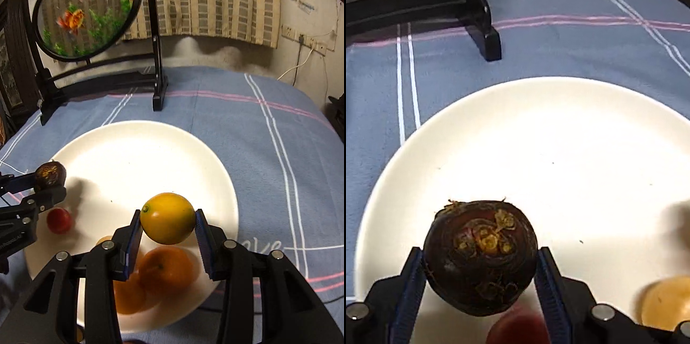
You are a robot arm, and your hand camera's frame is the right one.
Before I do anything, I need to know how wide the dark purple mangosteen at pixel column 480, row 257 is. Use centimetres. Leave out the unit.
4.1

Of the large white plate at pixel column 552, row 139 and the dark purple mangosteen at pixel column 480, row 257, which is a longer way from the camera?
large white plate

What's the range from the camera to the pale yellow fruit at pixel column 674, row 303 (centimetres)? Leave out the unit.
11.2

